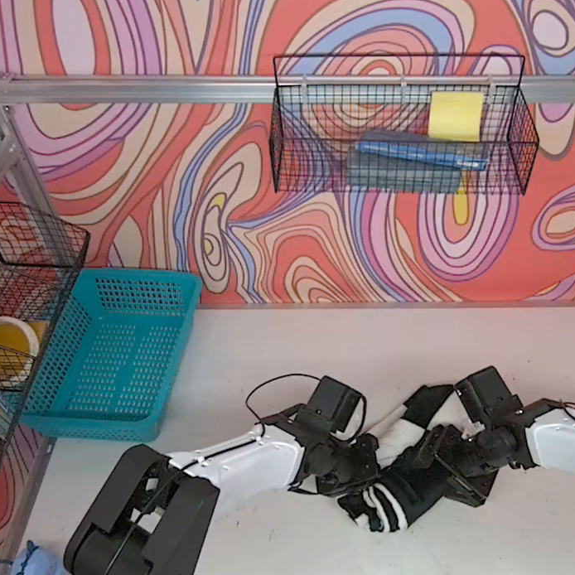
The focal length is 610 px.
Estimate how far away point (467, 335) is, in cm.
122.5
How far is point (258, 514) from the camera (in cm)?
94.3
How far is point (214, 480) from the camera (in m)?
0.54
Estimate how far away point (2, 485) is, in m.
0.97
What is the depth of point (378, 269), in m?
1.21
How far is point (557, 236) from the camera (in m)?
1.15
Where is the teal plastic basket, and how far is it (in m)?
(108, 368), 1.129 m
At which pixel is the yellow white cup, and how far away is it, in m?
(6, 349), 0.715 m
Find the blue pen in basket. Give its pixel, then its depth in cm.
(401, 151), 89.4 cm
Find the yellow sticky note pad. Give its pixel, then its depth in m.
(452, 116), 0.909 m
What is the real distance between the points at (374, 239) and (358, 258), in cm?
5.1
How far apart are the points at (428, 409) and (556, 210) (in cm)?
45.3
